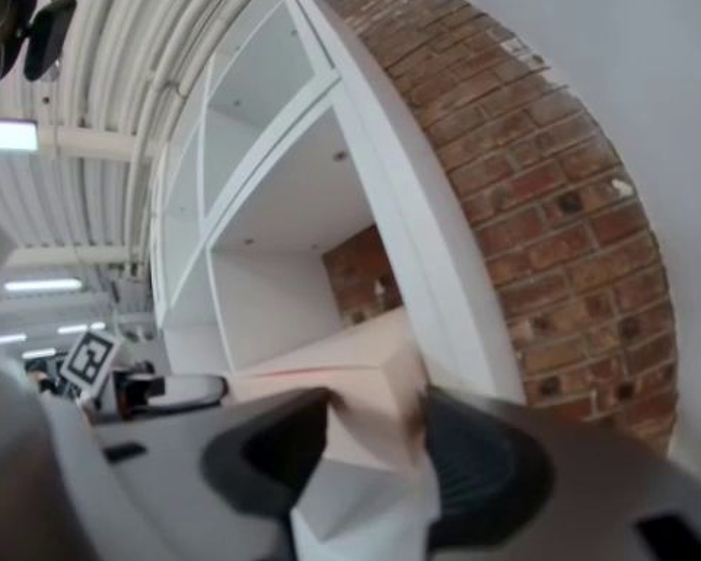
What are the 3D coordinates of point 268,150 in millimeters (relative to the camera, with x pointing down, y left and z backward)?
(-119, 77, -182)

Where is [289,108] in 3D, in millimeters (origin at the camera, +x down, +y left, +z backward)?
(-151, 57, -164)

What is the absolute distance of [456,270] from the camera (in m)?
0.095

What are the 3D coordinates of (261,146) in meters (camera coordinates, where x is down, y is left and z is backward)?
(-0.129, 0.088, -0.189)

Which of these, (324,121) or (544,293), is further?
(544,293)

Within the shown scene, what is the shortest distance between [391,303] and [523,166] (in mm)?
370

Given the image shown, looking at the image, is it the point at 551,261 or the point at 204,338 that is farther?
the point at 204,338

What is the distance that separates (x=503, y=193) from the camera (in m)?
0.317

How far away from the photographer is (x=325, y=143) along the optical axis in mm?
173

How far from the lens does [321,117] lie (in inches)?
5.71

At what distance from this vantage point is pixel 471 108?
1.086 feet

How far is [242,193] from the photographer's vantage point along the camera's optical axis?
0.215 meters

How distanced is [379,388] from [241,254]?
30.3cm

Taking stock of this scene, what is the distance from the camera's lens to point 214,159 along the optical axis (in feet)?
1.097

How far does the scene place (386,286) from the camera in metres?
0.467

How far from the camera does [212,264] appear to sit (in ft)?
0.925

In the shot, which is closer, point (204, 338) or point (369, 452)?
point (369, 452)

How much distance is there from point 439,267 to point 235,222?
0.792ft

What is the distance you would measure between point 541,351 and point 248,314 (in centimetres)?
47.5

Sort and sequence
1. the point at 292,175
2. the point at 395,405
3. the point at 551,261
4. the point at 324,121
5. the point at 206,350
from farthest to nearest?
the point at 206,350 → the point at 551,261 → the point at 292,175 → the point at 324,121 → the point at 395,405

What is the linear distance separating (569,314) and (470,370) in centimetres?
34.5

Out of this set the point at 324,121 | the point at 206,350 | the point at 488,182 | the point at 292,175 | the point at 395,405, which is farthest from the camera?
the point at 206,350

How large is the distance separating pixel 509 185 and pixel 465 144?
4.61 inches
